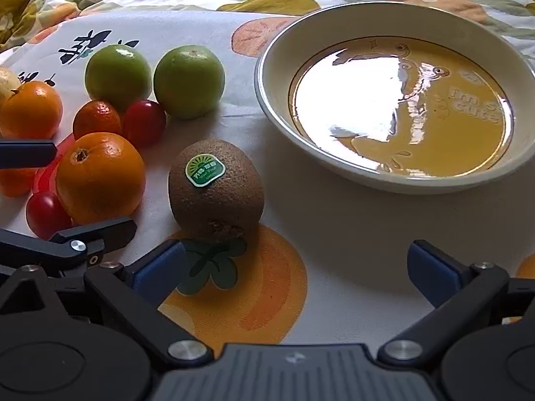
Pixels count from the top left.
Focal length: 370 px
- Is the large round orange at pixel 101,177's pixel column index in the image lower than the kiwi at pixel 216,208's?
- yes
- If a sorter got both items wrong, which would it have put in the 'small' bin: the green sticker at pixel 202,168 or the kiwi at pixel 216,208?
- the kiwi
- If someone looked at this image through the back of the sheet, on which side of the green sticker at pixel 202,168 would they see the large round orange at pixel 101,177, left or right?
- right
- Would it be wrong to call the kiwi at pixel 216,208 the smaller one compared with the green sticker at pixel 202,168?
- yes
